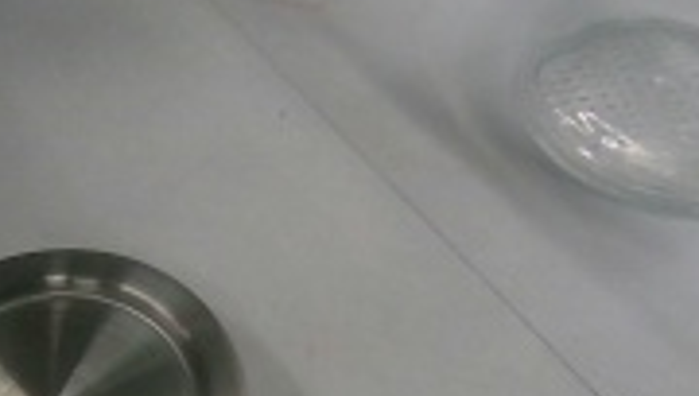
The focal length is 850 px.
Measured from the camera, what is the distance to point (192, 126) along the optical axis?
21.4 cm

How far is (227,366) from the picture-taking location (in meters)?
0.148

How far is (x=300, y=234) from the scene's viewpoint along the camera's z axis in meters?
0.194

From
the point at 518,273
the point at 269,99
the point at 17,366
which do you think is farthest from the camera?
the point at 269,99

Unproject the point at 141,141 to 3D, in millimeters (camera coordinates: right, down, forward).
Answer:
(-52, -14, 208)

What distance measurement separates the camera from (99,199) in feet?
0.641

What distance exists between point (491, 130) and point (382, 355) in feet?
0.241

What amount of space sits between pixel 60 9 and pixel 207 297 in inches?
4.34

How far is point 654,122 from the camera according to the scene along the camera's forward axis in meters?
0.217

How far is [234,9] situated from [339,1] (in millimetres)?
30

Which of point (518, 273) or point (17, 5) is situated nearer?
point (518, 273)

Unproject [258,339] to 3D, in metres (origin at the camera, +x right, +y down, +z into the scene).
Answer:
(-0.019, 0.030, 0.174)

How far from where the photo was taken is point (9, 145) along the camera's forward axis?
0.669 ft

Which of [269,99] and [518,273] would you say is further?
[269,99]

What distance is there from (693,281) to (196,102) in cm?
12.4

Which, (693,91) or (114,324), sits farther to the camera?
(693,91)

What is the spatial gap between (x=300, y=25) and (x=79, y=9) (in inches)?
2.52

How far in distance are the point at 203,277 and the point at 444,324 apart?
53mm

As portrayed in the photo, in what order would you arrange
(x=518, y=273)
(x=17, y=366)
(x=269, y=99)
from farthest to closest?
(x=269, y=99) > (x=518, y=273) > (x=17, y=366)

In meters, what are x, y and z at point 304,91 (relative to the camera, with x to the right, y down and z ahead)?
(-0.013, -0.028, 0.226)

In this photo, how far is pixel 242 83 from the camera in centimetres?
22.5

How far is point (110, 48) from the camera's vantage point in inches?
9.07

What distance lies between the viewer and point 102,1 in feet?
0.799
